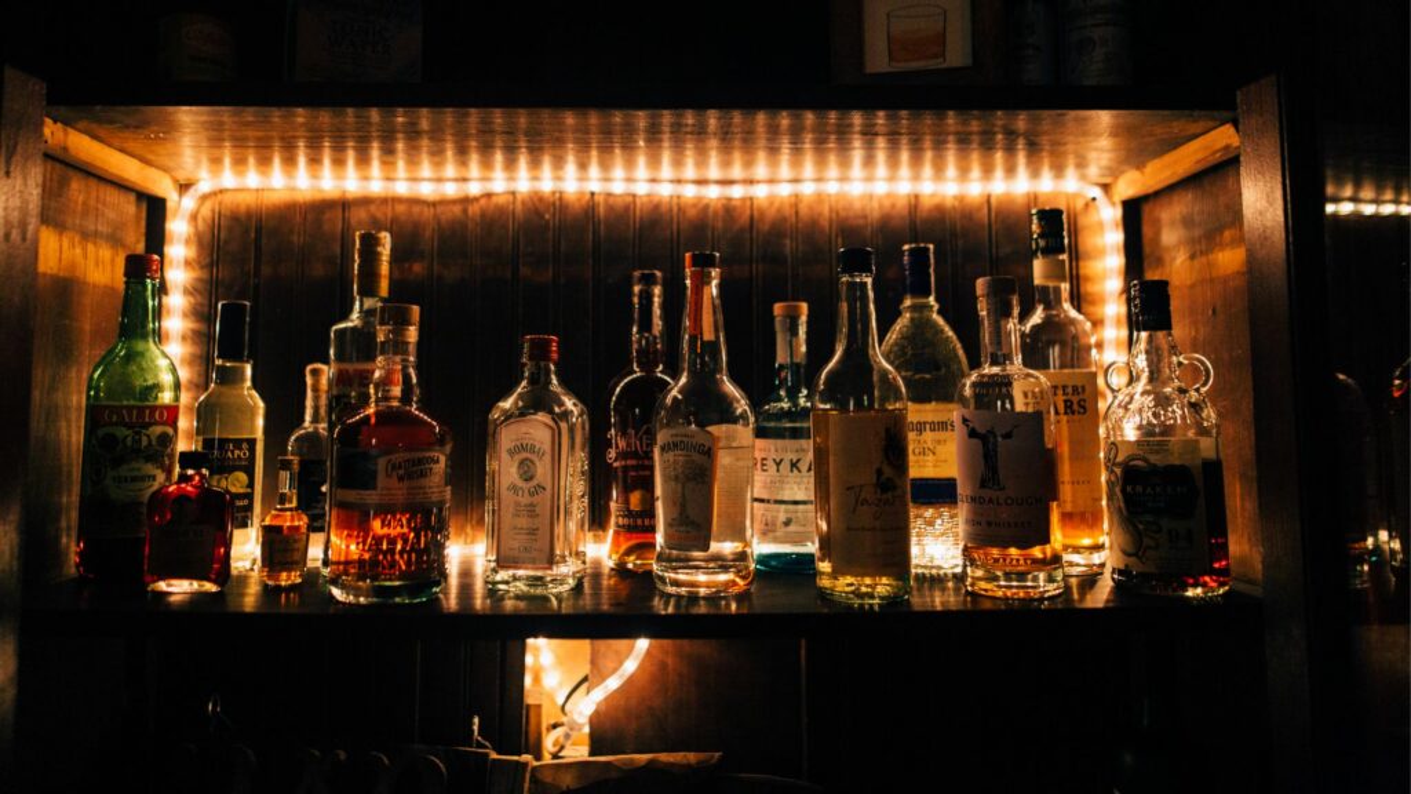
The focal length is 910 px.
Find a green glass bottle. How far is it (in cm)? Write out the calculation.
Location: (127, 436)
Edges: (108, 582), (150, 254)
Span in the image = √((150 − 108)² + (582 − 254)²) = 331 px
Actual span ≈ 29.5 cm
Depth = focal length × actual span ÷ span in the image = 910 × 29.5 ÷ 331 = 81.1 cm
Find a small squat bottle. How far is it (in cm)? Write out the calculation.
Location: (188, 531)
Edges: (182, 592), (196, 452)
Span in the image = √((196 − 182)² + (592 − 452)²) = 141 px
Actual span ≈ 11.9 cm
Depth = focal length × actual span ÷ span in the image = 910 × 11.9 ÷ 141 = 76.8 cm
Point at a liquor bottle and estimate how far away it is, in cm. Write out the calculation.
Location: (1069, 393)
Edges: (1045, 210), (1090, 574)
Span in the image = √((1090 − 1045)² + (574 − 210)²) = 367 px
Actual span ≈ 34.7 cm
Depth = focal length × actual span ÷ span in the image = 910 × 34.7 ÷ 367 = 86.0 cm
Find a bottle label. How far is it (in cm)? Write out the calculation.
Location: (867, 494)
Edges: (861, 411), (874, 575)
Span in the image = √((874 − 861)² + (575 − 411)²) = 165 px
Actual span ≈ 13.6 cm
Depth = focal length × actual span ÷ span in the image = 910 × 13.6 ÷ 165 = 75.0 cm
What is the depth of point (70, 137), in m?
0.851
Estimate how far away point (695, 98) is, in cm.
78.0
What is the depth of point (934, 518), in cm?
87.0
